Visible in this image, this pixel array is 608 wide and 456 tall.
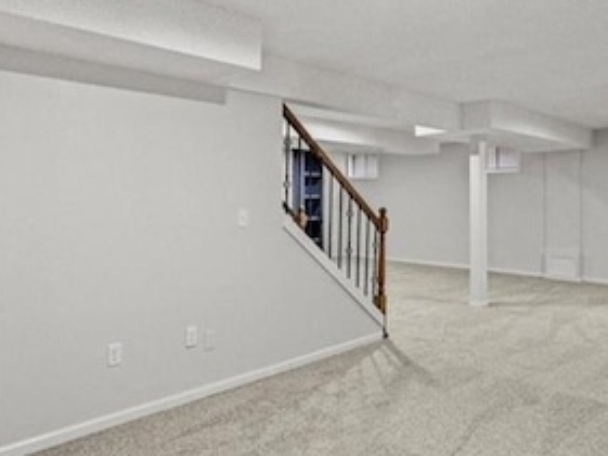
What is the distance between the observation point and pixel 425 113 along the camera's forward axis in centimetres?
576

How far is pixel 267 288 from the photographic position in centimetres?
422

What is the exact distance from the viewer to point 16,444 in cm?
300

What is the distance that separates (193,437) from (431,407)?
1487 millimetres

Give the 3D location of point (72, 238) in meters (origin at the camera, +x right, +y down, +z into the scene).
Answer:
(-1.29, 0.05, 3.15)

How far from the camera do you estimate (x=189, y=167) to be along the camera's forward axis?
366 cm

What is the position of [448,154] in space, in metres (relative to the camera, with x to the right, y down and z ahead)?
(2.72, -1.41, 10.14)

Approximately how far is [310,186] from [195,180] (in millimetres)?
5388

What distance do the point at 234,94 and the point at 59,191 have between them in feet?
4.62

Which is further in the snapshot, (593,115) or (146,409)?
(593,115)

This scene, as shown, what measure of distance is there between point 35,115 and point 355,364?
2.96 meters

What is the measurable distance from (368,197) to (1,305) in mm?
9055

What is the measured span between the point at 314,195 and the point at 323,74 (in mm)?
4452

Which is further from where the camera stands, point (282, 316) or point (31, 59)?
point (282, 316)

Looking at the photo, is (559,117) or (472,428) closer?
(472,428)

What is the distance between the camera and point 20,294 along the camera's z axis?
2.99 metres

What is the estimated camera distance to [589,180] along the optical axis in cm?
844

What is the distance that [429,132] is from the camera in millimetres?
6562

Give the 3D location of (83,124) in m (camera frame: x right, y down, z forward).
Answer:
(-1.25, -0.60, 3.15)

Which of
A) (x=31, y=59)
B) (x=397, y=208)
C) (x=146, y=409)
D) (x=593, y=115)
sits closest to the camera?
(x=31, y=59)

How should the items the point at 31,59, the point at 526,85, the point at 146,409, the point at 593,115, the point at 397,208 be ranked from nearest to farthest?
1. the point at 31,59
2. the point at 146,409
3. the point at 526,85
4. the point at 593,115
5. the point at 397,208

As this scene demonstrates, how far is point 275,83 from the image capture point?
4141mm

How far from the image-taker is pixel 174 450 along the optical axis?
3038 mm
